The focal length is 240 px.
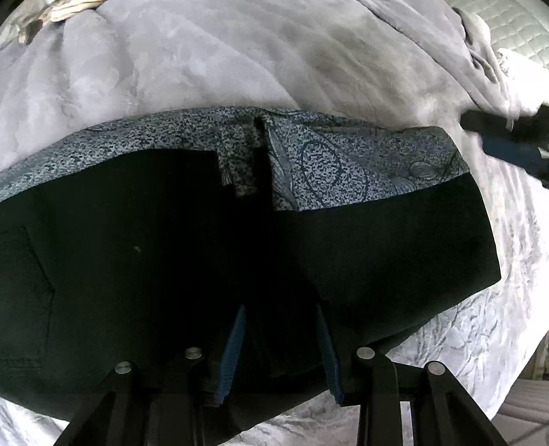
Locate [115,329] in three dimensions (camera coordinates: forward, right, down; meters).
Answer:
(0.095, -0.084, 0.053)

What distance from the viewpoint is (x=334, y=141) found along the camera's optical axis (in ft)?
0.497

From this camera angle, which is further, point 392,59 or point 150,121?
point 392,59

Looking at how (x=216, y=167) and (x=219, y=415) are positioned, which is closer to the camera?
(x=219, y=415)

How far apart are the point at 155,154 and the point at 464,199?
236 mm

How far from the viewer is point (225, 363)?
2.79 inches

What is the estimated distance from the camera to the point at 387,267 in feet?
0.446

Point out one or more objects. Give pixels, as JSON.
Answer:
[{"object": "pale grey bedspread", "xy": [209, 60]}]

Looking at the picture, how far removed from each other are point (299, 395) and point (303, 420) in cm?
3.3

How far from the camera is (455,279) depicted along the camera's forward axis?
0.435ft

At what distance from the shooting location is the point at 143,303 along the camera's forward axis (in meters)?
0.105

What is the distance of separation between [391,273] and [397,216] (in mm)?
39

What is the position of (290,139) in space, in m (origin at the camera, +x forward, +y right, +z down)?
(0.143, 0.010, -0.052)

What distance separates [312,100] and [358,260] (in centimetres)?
13.4

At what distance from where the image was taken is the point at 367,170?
150 millimetres

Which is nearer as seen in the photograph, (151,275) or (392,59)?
(151,275)

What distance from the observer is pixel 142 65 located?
6.04 inches

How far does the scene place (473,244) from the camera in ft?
0.469
